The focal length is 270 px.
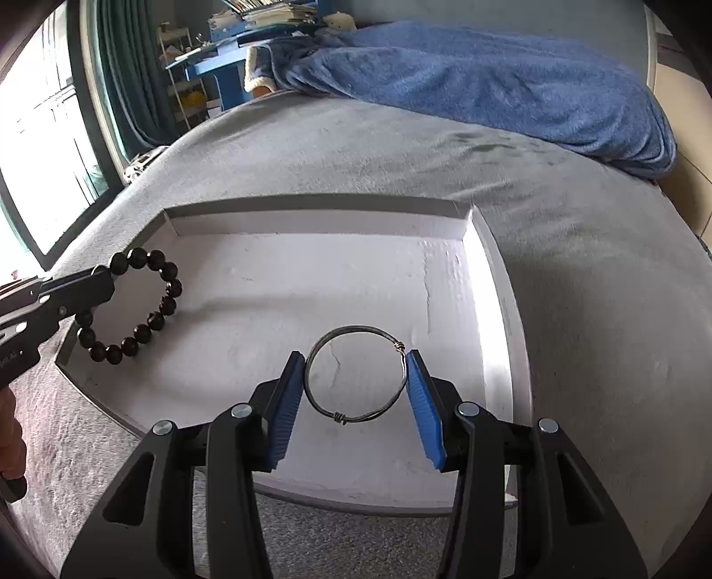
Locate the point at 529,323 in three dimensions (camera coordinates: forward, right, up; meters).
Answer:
(0.158, 0.120, -0.021)

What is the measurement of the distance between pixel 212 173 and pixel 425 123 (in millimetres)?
420

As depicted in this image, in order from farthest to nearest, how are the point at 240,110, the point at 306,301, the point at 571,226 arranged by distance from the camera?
the point at 240,110, the point at 571,226, the point at 306,301

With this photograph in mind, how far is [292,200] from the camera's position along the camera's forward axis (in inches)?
8.04

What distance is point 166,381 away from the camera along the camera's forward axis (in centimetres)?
14.0

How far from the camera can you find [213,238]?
0.233 m

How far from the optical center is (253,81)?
2.130ft

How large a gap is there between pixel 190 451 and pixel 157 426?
0.014 m

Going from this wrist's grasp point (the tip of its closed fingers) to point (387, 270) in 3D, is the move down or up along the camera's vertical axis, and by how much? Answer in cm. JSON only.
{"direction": "up", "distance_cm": 5.2}

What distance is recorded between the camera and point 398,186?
281 mm

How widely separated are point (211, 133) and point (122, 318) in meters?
0.474

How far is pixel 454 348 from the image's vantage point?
0.482ft

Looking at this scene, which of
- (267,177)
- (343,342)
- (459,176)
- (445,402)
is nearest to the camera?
(445,402)

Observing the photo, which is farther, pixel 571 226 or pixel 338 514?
pixel 571 226

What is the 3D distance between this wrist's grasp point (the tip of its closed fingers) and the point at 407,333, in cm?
4.3

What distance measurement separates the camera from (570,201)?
0.884 ft

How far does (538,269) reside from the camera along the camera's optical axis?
0.190m

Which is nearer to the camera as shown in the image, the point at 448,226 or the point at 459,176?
the point at 448,226

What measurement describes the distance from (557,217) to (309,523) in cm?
35.6

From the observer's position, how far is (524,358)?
0.337ft

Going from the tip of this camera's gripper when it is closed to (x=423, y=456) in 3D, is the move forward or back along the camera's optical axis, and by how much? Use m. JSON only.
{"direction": "back", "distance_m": 0.019}

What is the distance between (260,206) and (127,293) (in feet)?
0.486

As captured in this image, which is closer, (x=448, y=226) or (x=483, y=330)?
(x=483, y=330)

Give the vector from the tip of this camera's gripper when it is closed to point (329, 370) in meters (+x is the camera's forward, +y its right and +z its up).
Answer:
(0.015, -0.014, -0.005)

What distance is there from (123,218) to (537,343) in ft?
1.654

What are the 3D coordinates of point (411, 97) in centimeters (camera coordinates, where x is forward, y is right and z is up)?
(59.1, 15.8, 52.6)

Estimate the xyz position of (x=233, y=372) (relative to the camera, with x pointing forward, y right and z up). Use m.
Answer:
(0.145, -0.069, -0.046)
